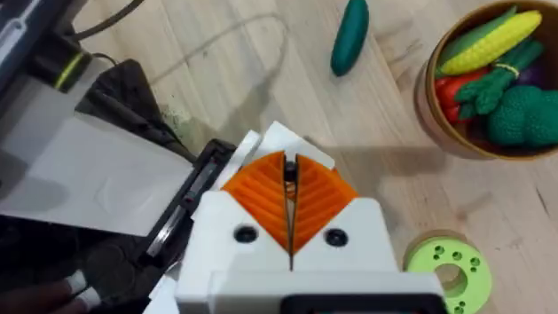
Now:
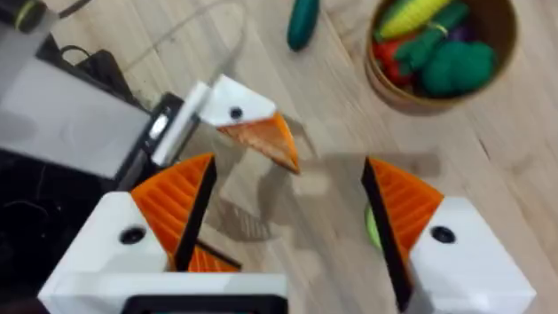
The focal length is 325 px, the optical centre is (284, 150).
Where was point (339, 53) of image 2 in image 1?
[386, 82]
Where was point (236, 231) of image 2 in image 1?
hidden
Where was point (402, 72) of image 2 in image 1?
[463, 114]
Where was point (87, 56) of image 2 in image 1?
[113, 64]
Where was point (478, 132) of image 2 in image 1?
[537, 182]
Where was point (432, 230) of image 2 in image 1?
on the gripper
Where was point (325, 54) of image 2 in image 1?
[370, 82]
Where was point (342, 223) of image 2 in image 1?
hidden
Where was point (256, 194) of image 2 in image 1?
hidden
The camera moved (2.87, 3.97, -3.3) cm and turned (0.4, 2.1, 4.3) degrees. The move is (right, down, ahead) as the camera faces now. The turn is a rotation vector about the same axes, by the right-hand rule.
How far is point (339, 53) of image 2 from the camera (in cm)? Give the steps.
Same point in image 1: (386, 82)
Lens distortion: small
Without the rotation = (386, 82) rotated by (-0.4, -2.1, -4.3) degrees = (368, 78)
Disparity in x = 368 - 339 = 29 px
Pixels from centre = 368 - 284 = 84 px
Depth = (focal length * move right - pixels from centre * move ahead) / disparity = (325 * 2.87 - 84 * (-3.3)) / 29 = (932.75 - (-277.2)) / 29 = 1209.95 / 29 = 41.7 cm
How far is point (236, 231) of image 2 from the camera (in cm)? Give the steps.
Same point in image 1: hidden, so can't triangulate
Estimated depth: about 44.7 cm
